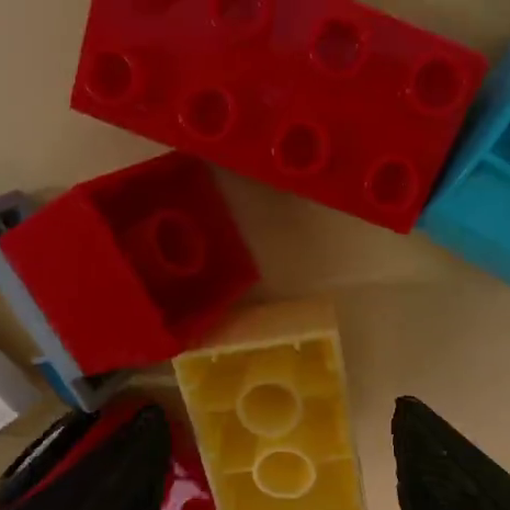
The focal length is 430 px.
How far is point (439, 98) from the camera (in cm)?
7.4
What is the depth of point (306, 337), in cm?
8.3
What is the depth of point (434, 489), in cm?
7.3
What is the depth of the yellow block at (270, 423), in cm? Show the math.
True size ≈ 3.2 cm
Endpoints: (195, 435), (348, 411)
Size in the image = √((348 − 195)² + (435 − 411)²) = 155 px
Depth = focal length × true size / size in the image = 430 × 3.2 / 155 = 8.9 cm
